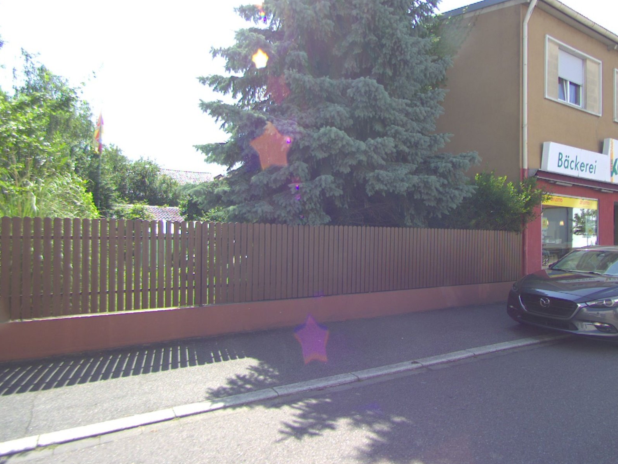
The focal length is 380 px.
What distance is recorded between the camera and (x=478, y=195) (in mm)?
8685

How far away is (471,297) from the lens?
8.87m

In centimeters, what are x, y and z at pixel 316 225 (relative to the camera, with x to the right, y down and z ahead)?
(13, -10, 675)

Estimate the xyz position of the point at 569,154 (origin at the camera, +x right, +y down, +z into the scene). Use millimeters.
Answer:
(7354, -2092, 10859)

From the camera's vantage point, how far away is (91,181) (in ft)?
69.1

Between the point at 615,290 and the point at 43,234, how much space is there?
25.4 feet

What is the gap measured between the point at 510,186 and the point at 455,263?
6.98 feet

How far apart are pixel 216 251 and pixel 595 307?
5.56m

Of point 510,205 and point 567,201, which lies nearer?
point 510,205

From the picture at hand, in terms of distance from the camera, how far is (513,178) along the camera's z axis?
9.75 metres

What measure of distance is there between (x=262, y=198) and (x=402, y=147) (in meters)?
2.53

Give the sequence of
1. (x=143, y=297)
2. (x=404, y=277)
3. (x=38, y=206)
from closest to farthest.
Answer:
1. (x=143, y=297)
2. (x=38, y=206)
3. (x=404, y=277)

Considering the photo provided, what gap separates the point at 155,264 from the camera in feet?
17.7

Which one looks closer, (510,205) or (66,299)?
(66,299)

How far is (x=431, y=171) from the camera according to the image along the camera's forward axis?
7.04m

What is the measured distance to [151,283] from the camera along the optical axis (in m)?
5.34

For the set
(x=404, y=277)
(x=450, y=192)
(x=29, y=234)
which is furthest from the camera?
(x=404, y=277)

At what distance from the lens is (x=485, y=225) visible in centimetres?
925

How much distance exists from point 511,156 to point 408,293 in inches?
196

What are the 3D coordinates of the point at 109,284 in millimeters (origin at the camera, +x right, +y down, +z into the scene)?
(-2656, 668, 5087)

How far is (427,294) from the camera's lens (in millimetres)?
8141

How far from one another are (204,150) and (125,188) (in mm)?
24858

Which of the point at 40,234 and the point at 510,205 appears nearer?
the point at 40,234
